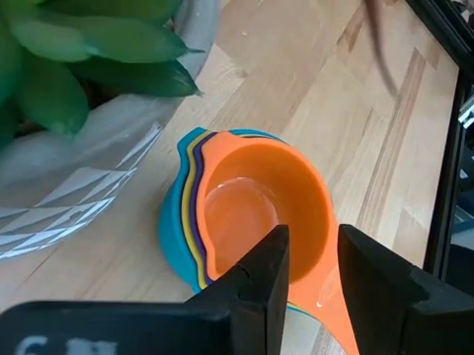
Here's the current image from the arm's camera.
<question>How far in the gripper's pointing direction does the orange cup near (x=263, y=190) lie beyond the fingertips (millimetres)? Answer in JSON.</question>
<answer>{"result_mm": 82}</answer>
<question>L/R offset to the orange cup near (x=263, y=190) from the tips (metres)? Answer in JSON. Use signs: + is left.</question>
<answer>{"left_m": 0.022}</answer>
